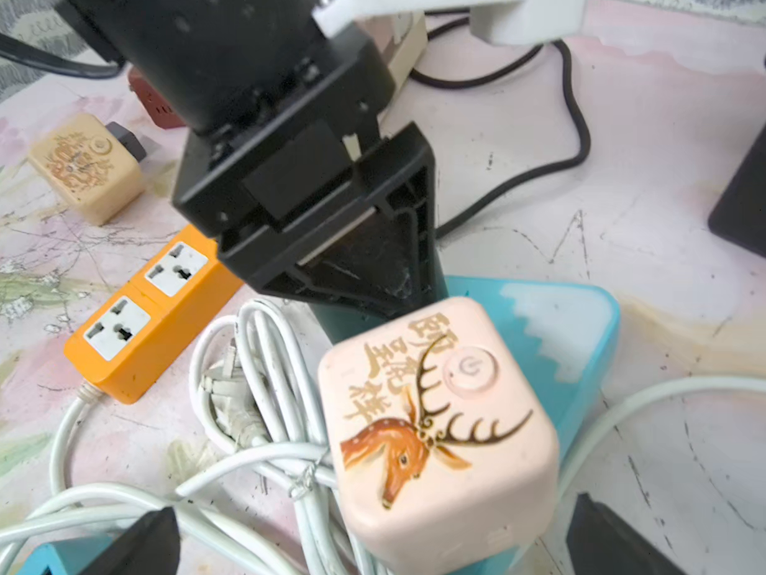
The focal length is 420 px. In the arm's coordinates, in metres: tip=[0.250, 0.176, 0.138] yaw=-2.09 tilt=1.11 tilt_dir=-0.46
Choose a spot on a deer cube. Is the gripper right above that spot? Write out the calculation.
Deer cube: pixel (443, 437)
Going straight down, the gripper lands at: (371, 529)
Offset right in the picture: about 0.018 m
Offset up in the picture: about 0.018 m
Picture right, in the arm's axes = (cos(yaw), sin(yaw)) = (cos(-2.09), sin(-2.09)) = (-0.496, -0.868)
Picture up, in the arm's axes = (-sin(yaw), cos(yaw)) = (0.868, -0.496)
Move = offset right * picture right + offset up * picture up = 0.018 * (-0.496, -0.868) + 0.018 * (0.868, -0.496) = (0.007, -0.025) m
Goal = tip + move = (0.250, 0.176) + (0.007, -0.025) = (0.257, 0.151) m
Length of the move = sqrt(0.007^2 + (-0.025)^2) = 0.026 m
Lined up (within 0.02 m)? 0.026 >= 0.02, so no
